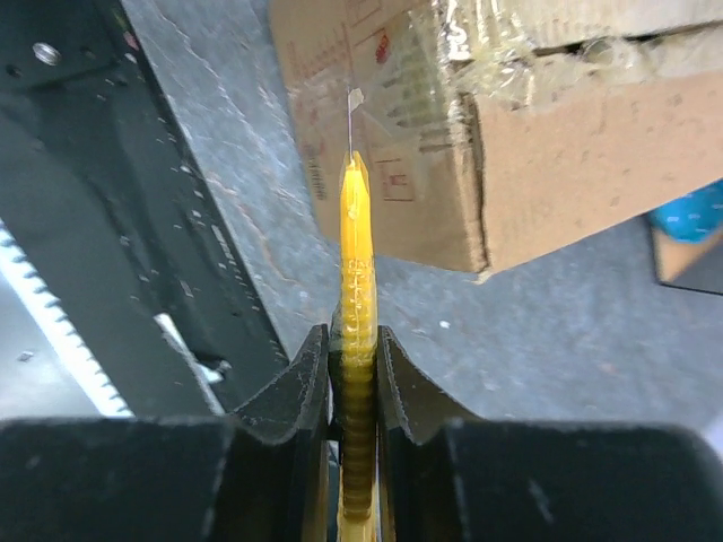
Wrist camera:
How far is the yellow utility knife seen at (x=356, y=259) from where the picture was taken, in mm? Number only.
112
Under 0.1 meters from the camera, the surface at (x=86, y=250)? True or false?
false
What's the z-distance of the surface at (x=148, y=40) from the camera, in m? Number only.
0.287
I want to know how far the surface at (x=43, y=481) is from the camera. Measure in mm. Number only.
31
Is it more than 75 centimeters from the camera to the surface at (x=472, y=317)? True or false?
false
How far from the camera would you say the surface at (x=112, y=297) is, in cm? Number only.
29.7
